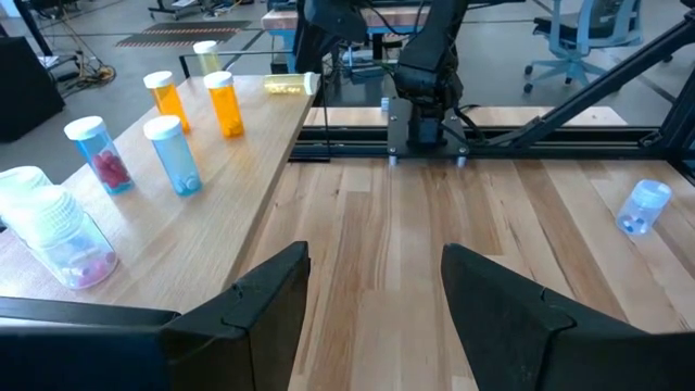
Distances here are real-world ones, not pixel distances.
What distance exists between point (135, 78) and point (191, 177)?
11.896ft

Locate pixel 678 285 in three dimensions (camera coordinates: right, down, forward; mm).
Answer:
(343, 90, 364)

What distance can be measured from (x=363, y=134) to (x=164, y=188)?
1.214 feet

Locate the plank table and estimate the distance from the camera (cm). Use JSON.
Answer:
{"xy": [510, 206], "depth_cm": 47.2}

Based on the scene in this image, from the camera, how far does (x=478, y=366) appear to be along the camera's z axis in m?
0.08

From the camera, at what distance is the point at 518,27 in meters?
3.71

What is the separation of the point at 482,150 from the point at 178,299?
483 mm

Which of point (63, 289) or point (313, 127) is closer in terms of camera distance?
point (63, 289)

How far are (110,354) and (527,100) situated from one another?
2766mm

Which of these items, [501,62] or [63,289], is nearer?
[63,289]

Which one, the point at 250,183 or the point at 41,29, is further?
the point at 41,29

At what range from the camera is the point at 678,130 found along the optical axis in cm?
50.1

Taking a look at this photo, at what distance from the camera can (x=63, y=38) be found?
3.87 meters

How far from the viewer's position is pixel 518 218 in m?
0.45

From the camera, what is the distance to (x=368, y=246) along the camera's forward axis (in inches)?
17.04

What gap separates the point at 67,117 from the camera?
2697mm

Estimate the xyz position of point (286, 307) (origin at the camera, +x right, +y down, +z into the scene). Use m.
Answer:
(-0.014, 0.024, 0.078)

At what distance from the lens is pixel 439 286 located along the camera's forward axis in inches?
15.02
